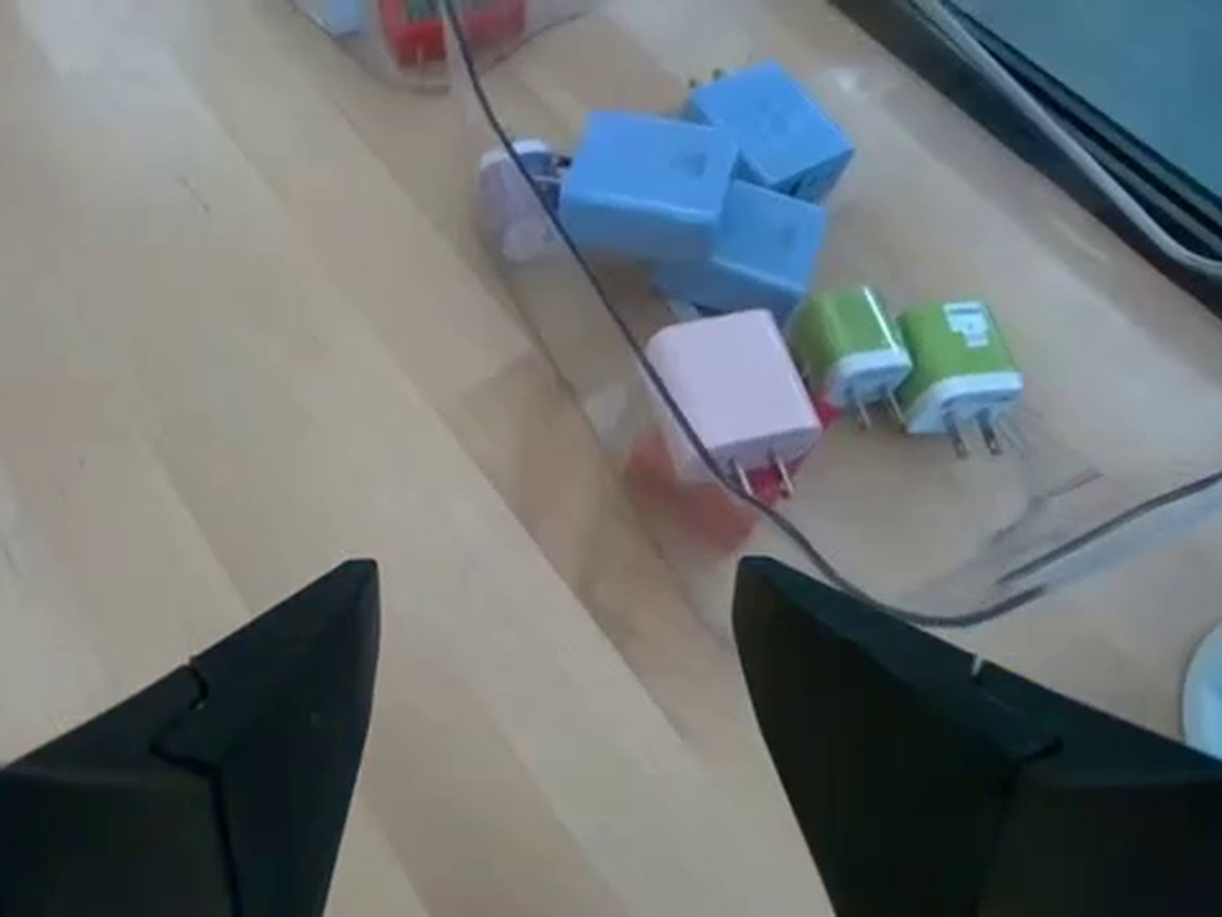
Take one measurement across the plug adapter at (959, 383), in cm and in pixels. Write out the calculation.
Physical size ≈ 5.5 cm
Opposite edges: (959, 301), (959, 452)
Size in pixels = 452 − 301 = 151 px
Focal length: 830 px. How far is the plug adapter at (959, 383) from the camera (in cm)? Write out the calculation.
Depth = focal length × physical size / size in pixels = 830 × 5.5 / 151 = 30.2 cm
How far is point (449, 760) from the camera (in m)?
0.264
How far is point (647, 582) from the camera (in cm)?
29.0
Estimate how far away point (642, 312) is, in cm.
33.4
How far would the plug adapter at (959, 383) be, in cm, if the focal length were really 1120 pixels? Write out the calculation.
Depth = focal length × physical size / size in pixels = 1120 × 5.5 / 151 = 40.8 cm
